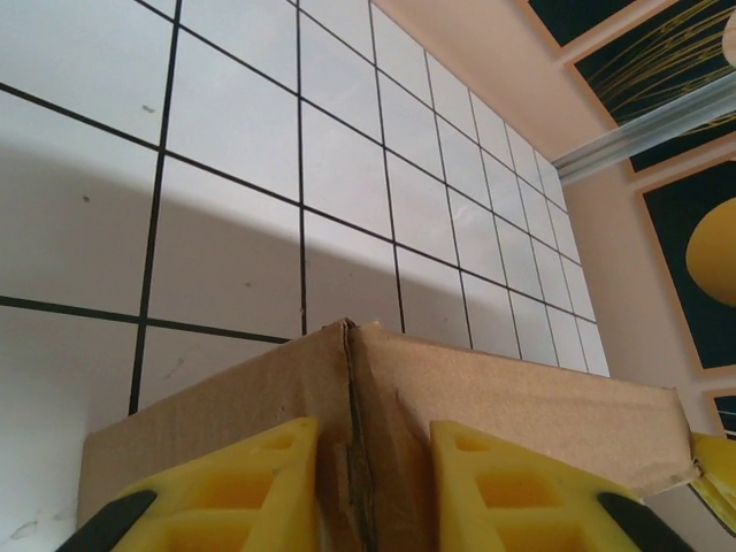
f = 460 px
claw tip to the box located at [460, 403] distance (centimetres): 3
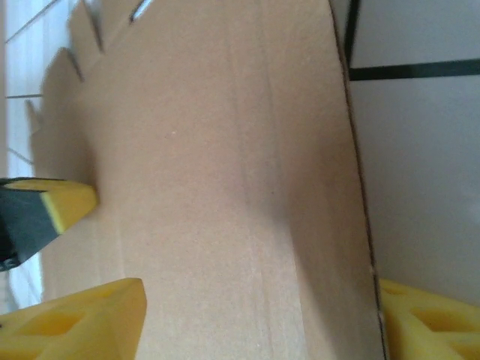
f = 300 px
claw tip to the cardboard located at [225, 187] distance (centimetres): 6
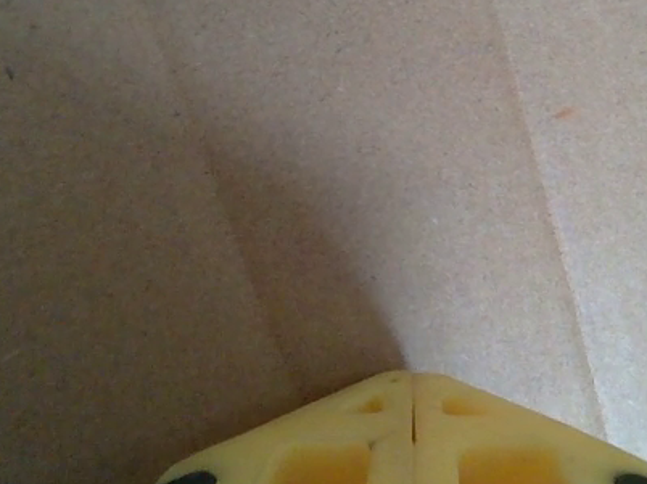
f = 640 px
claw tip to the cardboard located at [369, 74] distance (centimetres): 5
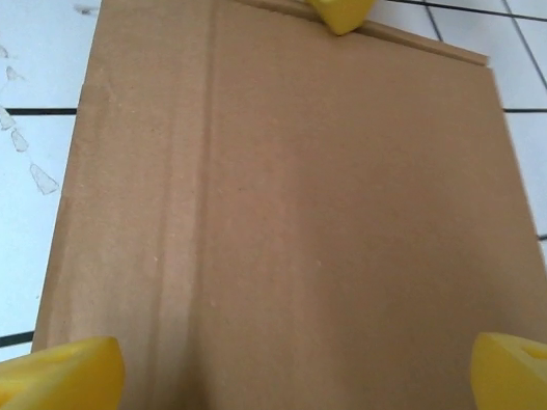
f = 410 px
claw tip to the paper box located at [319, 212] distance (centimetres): 8
